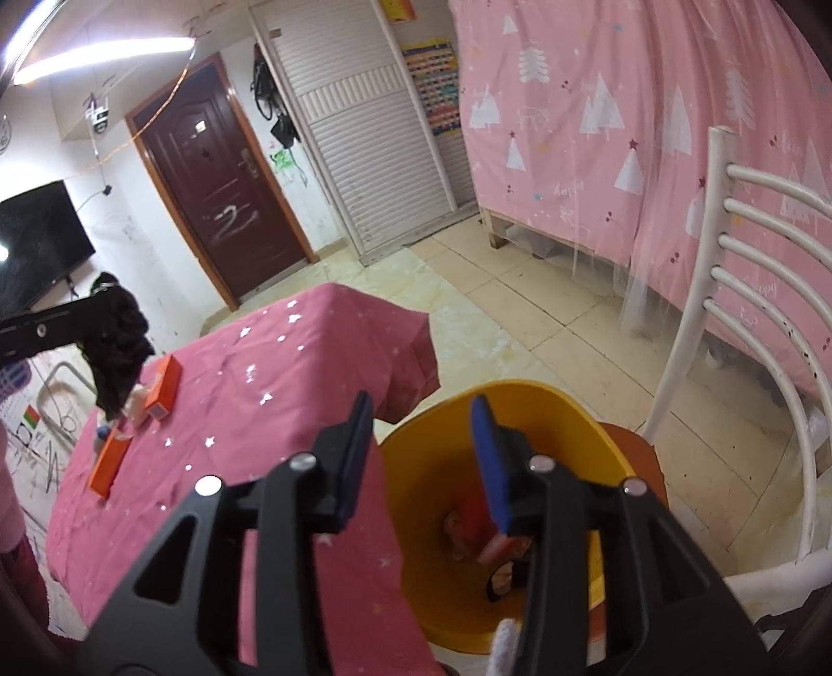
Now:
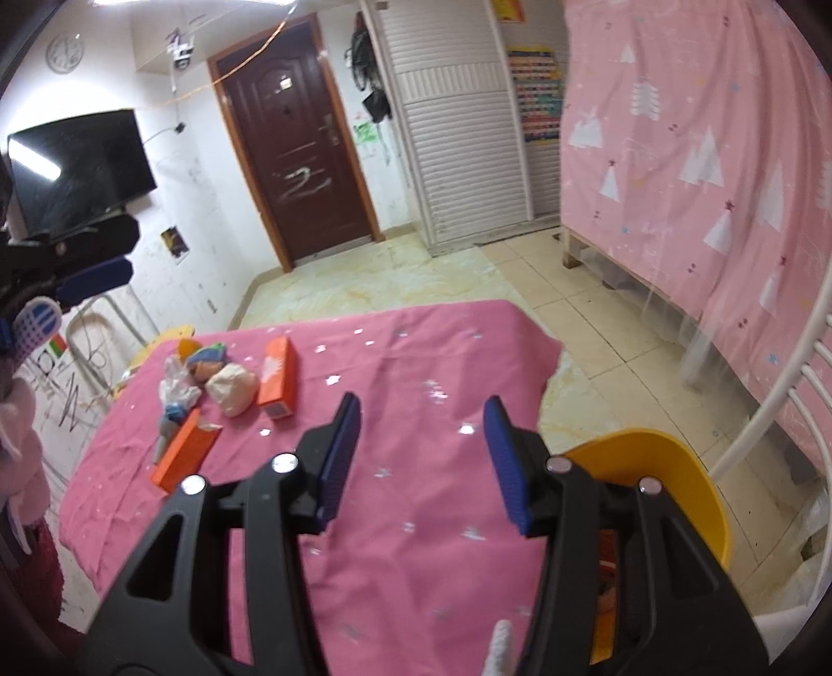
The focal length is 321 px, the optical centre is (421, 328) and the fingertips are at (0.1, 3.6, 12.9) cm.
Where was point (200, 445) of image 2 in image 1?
[117, 452]
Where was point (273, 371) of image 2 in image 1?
[157, 382]
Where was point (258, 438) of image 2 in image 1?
[150, 436]
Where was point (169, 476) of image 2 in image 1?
[98, 479]
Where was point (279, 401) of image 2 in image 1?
[156, 403]
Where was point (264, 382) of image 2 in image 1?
[150, 392]
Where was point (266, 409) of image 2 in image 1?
[152, 412]
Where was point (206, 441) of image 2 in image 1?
[122, 448]
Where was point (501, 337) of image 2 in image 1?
[313, 314]
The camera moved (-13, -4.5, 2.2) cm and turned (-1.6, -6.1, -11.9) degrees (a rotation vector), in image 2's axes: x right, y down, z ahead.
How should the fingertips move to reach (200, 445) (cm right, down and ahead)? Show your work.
Match in image 1: (117, 452)
Lens distortion: large, but it mostly cancels out here
Corrected for the turn = (117, 452) rotated by (1.6, 6.1, 11.9) degrees = (162, 376)
Disparity in y = 376 - 445 = -69 px
Pixels from centre = 376 - 328 = 48 px
Depth = (focal length * move down - pixels from centre * move ahead) / disparity = (321 * (-4.5) - 48 * 2.2) / (-69) = (-1444.5 - 105.6) / (-69) = -1550.1 / (-69) = 22.5 cm
Right of the camera: about -20.1 cm
Down from the camera: about 10.6 cm
From the fingertips = (right, down, depth) - fingertips = (-20.1, 10.6, 22.5) - (0.1, 3.6, 12.9) = (-20.2, 7.0, 9.6) cm
If I closed now, would that point be between the fingertips? no
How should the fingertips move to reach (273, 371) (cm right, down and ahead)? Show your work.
Match in image 1: (157, 382)
Lens distortion: too large to triangulate
Depth by eye: about 26.3 cm
Right of the camera: about -13.3 cm
Down from the camera: about 3.8 cm
From the fingertips = (right, down, depth) - fingertips = (-13.3, 3.8, 26.3) - (0.1, 3.6, 12.9) = (-13.4, 0.2, 13.4) cm
If I closed now, would that point be between the fingertips? no
